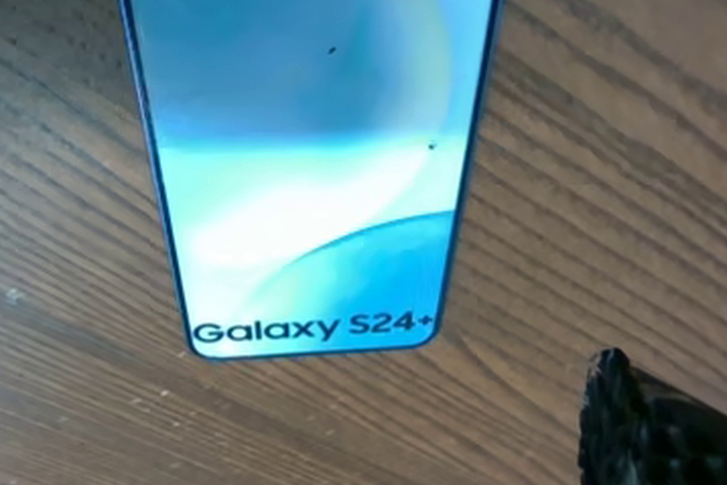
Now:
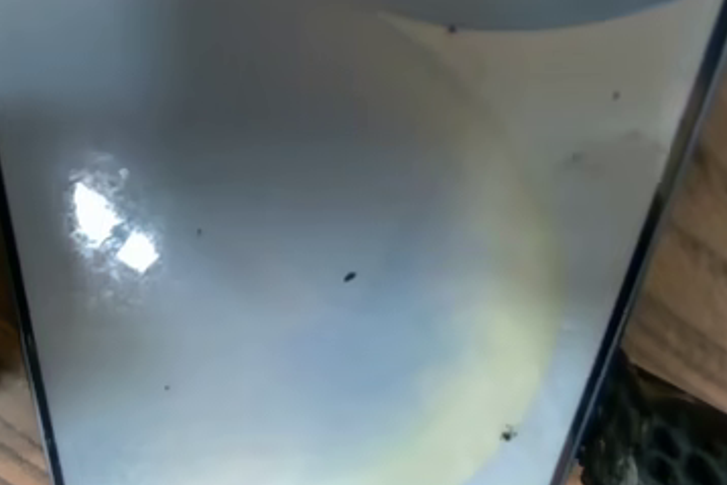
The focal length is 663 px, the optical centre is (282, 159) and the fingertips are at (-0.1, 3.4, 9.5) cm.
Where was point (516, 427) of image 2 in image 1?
[436, 140]
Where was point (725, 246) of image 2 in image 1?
[550, 19]
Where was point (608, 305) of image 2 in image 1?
[478, 54]
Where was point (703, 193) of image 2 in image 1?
out of view
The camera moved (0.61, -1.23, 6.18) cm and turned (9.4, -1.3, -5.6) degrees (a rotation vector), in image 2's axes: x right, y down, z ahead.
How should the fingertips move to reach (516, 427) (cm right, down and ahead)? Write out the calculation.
In image 1: (436, 140)
Lens distortion: small
Without the rotation = (436, 140) rotated by (-9.4, 1.3, 5.6) degrees = (449, 266)
Parallax in y = 266 - 427 = -161 px
Pixels from centre = 266 - 159 = 107 px
Depth = (focal length × move down - pixels from centre × move ahead) / parallax = (663 × (-1.23) - 107 × 6.18) / (-161) = (-815.49 - 661.26) / (-161) = -1476.75 / (-161) = 9.2 cm
Right of the camera = (x - centre x) × depth / focal length = (516 - 282) × 9.2 / 663 = 3.2 cm
Down from the camera = (y - centre y) × depth / focal length = (427 - 159) × 9.2 / 663 = 3.7 cm
Offset = (right, down, depth) - fingertips = (3.2, 3.7, 9.2) - (-0.1, 3.4, 9.5) = (3.3, 0.3, -0.3) cm
Between the fingers? maybe
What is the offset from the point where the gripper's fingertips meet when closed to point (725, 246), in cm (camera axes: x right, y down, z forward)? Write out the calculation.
In image 1: (550, 19)
Lens distortion: small
Without the rotation = (550, 19) rotated by (-9.4, 1.3, 5.6) degrees = (570, 156)
Parallax in x = 570 - 725 = -155 px
Pixels from centre = 570 - 282 = 288 px
Depth = (focal length × move right - pixels from centre × move ahead) / parallax = (663 × 0.61 - 288 × 6.18) / (-155) = (404.43 - 1779.84) / (-155) = -1375.41 / (-155) = 8.9 cm
Right of the camera = (x - centre x) × depth / focal length = (725 - 282) × 8.9 / 663 = 5.9 cm
Down from the camera = (y - centre y) × depth / focal length = (246 - 159) × 8.9 / 663 = 1.2 cm
Offset = (right, down, depth) - fingertips = (5.9, 1.2, 8.9) - (-0.1, 3.4, 9.5) = (6.0, -2.2, -0.6) cm
Between the fingers? no
